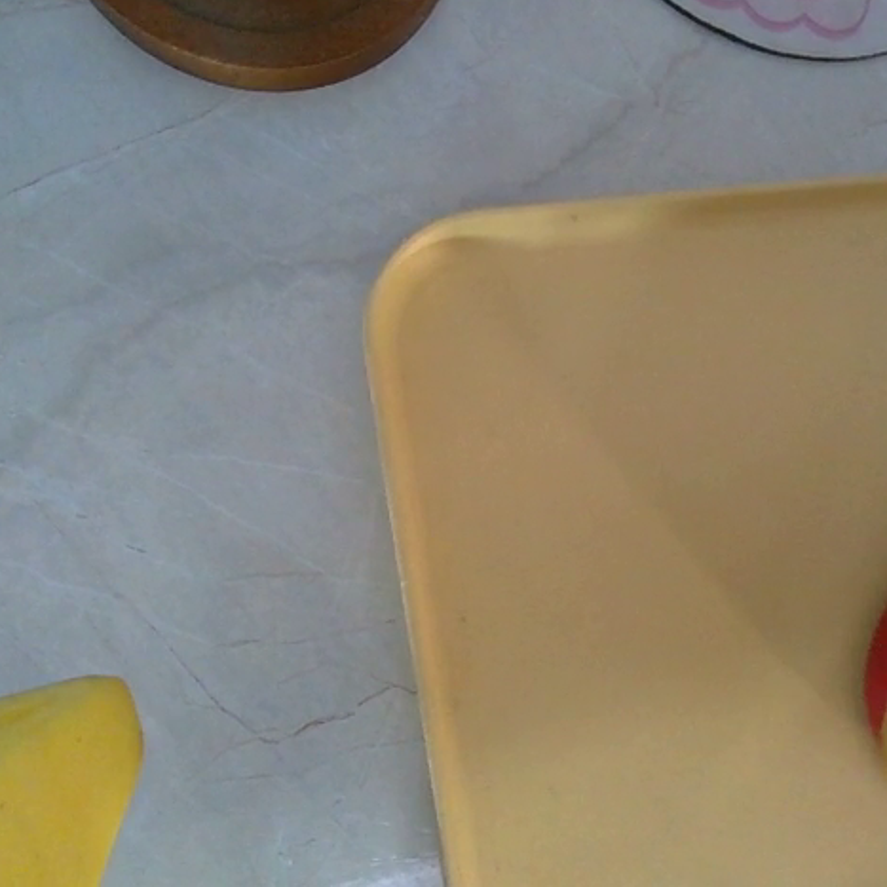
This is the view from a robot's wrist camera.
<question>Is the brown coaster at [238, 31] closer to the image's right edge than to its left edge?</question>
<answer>no</answer>
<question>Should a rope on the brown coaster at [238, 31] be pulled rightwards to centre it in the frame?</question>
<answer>yes</answer>
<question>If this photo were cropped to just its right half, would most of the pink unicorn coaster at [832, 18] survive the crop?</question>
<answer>yes</answer>
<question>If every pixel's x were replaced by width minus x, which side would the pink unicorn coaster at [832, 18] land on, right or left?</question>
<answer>left</answer>
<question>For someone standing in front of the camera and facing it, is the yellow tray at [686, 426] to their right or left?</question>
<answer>left</answer>
